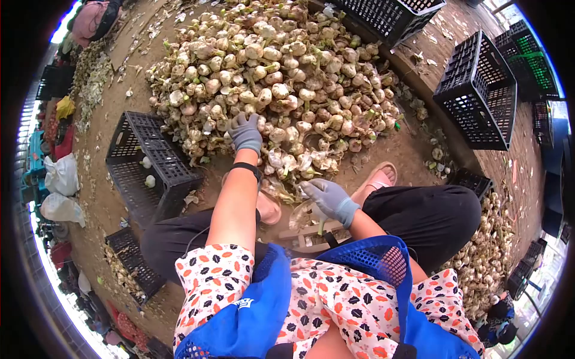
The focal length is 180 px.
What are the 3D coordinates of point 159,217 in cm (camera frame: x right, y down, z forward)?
(-47.9, 12.7, 51.2)

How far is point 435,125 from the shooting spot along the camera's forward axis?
2.074ft

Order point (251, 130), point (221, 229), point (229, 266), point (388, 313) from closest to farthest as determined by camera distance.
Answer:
point (388, 313), point (229, 266), point (221, 229), point (251, 130)

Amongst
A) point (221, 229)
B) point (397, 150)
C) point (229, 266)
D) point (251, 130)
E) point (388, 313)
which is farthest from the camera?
point (397, 150)

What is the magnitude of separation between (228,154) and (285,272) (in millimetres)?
577

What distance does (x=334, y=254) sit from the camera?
0.321 metres

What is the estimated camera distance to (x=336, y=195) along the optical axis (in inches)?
14.17

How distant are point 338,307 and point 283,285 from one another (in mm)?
71

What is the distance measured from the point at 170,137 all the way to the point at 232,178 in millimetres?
555

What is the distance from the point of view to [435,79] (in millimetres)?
491

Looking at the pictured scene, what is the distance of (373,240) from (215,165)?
0.648 m

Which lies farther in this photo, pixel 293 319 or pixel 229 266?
pixel 229 266

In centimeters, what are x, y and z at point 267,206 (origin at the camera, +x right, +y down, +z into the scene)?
(-10.2, 9.1, 64.8)

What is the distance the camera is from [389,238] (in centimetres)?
25.2

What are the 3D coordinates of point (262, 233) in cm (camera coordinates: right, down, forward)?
(-14.2, 22.1, 74.8)

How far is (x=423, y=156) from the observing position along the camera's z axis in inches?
25.88

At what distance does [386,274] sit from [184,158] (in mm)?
809

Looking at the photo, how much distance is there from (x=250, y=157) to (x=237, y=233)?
0.243m

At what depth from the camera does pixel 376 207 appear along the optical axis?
19.05 inches

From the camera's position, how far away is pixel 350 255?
29.9 centimetres

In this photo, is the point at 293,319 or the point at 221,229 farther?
the point at 221,229

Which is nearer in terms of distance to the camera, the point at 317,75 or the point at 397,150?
the point at 317,75

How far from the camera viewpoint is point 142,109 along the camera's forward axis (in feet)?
2.222
